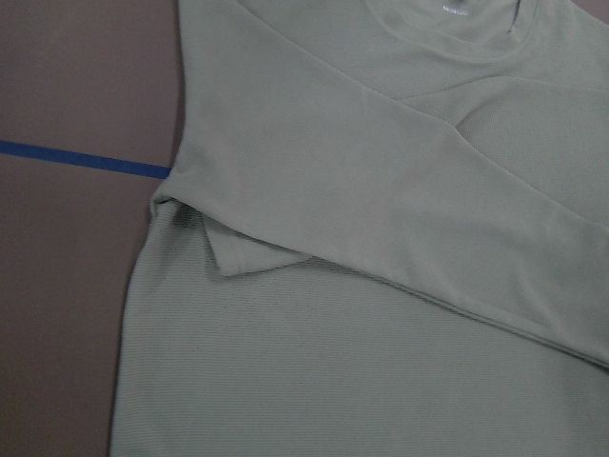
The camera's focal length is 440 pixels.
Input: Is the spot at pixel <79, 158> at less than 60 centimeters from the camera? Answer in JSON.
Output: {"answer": true}
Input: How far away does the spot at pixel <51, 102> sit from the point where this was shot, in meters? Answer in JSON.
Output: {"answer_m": 0.342}
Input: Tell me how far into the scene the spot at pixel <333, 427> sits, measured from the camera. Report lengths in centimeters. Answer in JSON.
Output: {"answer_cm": 33.7}
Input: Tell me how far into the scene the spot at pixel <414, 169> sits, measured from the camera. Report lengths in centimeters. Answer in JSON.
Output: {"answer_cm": 39.6}
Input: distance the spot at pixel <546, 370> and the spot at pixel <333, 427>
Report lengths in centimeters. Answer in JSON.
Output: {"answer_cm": 19.5}
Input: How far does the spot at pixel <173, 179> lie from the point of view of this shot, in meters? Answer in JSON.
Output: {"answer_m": 0.345}
